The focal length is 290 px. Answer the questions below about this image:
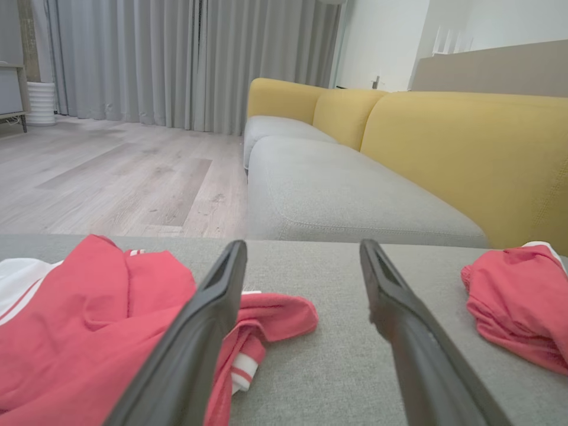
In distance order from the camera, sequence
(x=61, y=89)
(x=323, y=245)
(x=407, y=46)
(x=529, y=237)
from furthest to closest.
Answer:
(x=61, y=89) → (x=407, y=46) → (x=529, y=237) → (x=323, y=245)

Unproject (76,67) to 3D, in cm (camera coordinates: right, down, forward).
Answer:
(-212.1, -148.5, 306.3)

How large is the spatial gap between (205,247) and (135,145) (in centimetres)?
237.3

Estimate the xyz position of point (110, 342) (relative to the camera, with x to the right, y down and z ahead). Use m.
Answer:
(-0.098, 0.074, 0.164)

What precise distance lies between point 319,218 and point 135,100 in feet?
11.13

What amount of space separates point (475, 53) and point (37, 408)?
1.69 m

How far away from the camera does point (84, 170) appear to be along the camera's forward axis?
66.64 inches

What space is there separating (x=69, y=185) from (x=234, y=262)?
1712 millimetres

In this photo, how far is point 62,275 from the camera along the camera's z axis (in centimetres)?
22.5

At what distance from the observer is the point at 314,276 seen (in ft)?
1.07

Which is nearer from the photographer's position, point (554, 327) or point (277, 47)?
point (554, 327)

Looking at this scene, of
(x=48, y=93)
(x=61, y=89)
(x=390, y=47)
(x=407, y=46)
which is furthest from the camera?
(x=61, y=89)

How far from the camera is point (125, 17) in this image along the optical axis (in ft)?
9.81

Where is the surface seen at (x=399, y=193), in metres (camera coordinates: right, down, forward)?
(0.311, -0.051, 0.762)

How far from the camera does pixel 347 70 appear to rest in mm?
2827

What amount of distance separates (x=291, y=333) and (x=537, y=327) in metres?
0.20

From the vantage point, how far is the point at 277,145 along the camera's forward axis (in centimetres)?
125.5

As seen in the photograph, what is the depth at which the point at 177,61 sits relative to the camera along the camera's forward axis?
319.9 cm

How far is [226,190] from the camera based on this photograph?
5.518 ft

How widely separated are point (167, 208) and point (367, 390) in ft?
4.27

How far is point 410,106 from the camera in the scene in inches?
47.50

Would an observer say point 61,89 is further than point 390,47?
Yes

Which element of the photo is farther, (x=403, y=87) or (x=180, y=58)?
(x=180, y=58)
